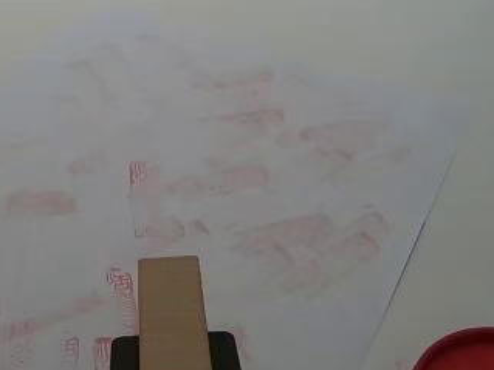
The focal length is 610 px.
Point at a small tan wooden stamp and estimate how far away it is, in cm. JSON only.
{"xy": [171, 313], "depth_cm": 16.9}
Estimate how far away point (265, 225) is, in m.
0.237
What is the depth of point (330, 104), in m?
0.288
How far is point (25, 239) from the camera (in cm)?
23.3
